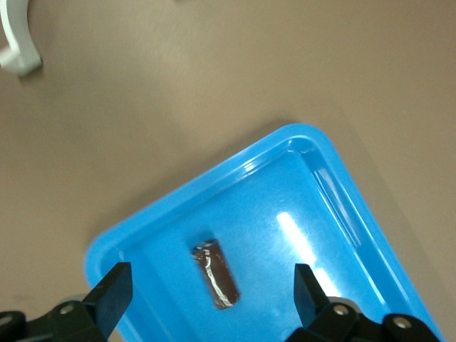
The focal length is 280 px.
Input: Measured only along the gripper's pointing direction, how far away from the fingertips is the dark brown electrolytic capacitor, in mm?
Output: Around 101mm.
